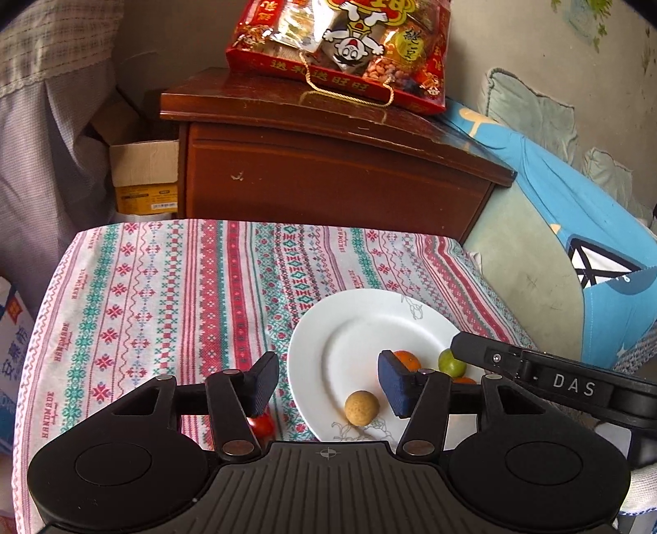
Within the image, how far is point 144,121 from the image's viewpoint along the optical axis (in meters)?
0.57

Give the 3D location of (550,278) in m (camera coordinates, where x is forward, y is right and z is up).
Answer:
(0.342, 0.304, -0.011)

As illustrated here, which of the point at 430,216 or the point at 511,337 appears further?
the point at 430,216

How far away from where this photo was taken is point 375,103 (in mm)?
472

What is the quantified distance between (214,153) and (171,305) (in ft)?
0.57

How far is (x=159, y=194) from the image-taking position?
0.45 meters

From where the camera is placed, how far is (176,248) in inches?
12.36

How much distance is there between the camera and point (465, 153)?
0.36 meters

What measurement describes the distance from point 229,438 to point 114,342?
0.23 metres

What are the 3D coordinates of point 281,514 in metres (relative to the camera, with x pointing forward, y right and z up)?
(0.037, -0.008, -0.040)

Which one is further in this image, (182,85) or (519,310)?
(519,310)

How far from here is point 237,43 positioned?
38.6 centimetres

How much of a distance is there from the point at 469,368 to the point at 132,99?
82.9cm

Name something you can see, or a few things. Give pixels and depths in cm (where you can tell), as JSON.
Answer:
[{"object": "dull brown fruit", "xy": [361, 408], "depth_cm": 21.3}, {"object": "tabletop", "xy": [163, 288], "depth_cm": 27.7}, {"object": "red tomato", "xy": [262, 424]}]

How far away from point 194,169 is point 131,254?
4.72 inches

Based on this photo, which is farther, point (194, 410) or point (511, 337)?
point (511, 337)

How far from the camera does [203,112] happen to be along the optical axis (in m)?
0.27

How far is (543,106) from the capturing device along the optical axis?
2.057 feet
